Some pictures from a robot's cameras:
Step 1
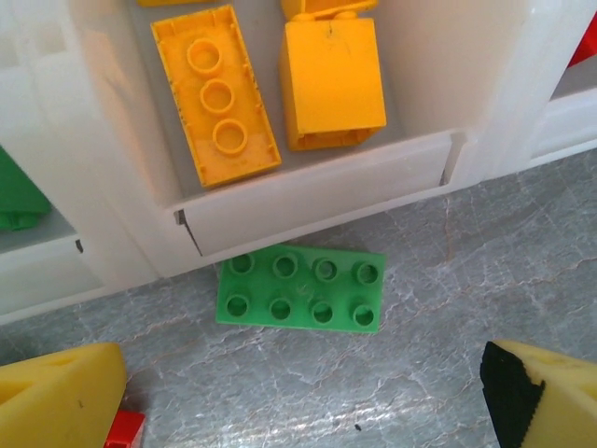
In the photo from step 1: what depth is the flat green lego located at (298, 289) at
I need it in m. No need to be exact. 0.14
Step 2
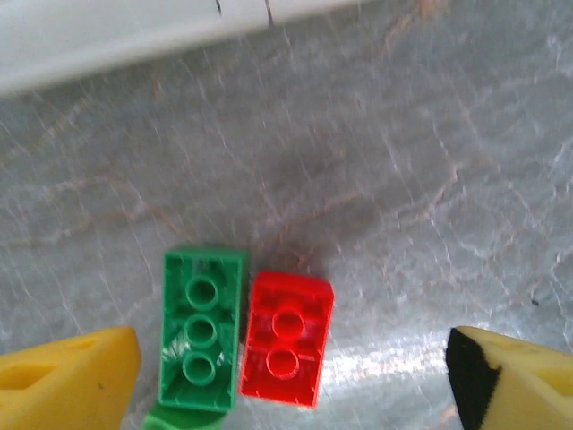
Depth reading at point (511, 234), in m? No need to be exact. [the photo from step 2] 0.15
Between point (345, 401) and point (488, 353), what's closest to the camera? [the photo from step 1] point (488, 353)
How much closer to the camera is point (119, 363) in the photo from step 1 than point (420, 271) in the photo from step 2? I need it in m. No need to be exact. 0.06
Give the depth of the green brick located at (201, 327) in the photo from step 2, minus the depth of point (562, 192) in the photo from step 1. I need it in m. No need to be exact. -0.03
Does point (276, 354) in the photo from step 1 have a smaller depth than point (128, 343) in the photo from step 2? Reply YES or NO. NO
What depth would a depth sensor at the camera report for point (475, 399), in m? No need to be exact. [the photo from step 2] 0.08
